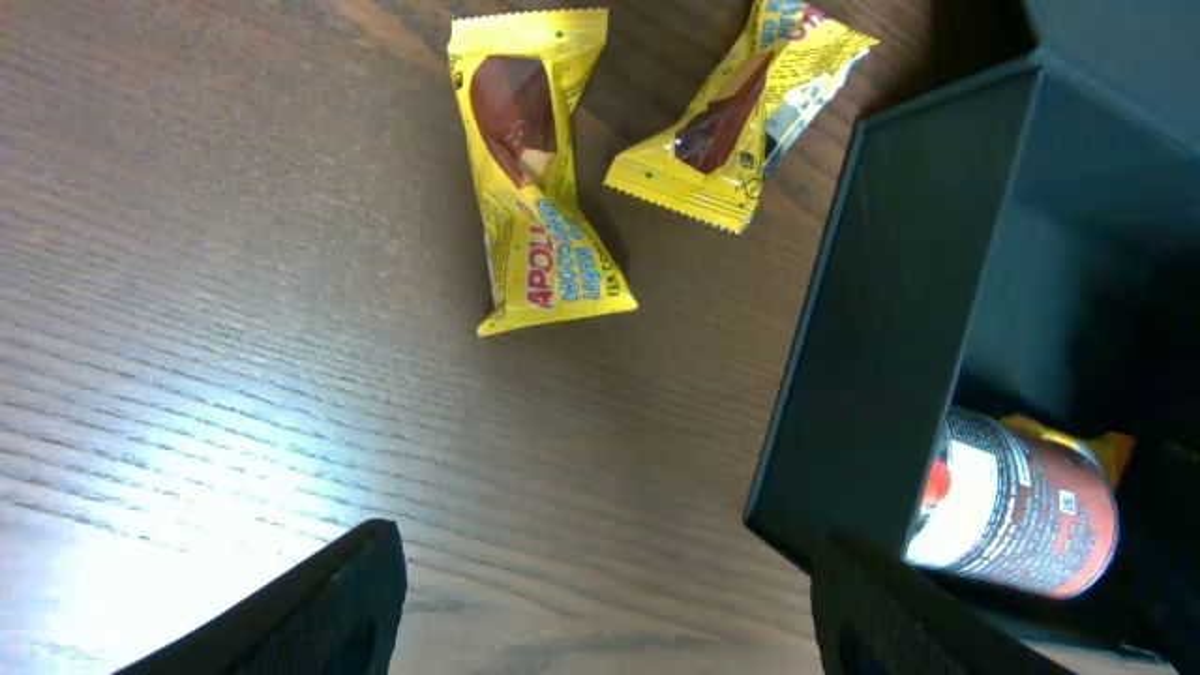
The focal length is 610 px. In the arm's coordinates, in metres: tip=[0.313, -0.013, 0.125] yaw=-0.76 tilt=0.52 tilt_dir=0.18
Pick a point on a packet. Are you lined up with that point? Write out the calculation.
Packet: at (522, 55)
Where the gripper would land: (484, 412)
Gap right in the picture ≈ 0.008 m
Gap up in the picture ≈ 0.121 m
Picture right, in the arm's axes = (cos(yaw), sin(yaw)) = (cos(-0.76), sin(-0.76)) = (0.725, -0.689)
Picture up, in the arm's axes = (-sin(yaw), cos(yaw)) = (0.689, 0.725)
Move = gap right · picture right + gap up · picture up = 0.008 · (0.725, -0.689) + 0.121 · (0.689, 0.725) = (0.089, 0.082) m
New position = tip + move = (0.313, -0.013) + (0.089, 0.082) = (0.402, 0.069) m
Length of the move = √(0.089² + 0.082²) = 0.121 m
Lined up (within 0.02 m)? 0.121 ≥ 0.02, so no
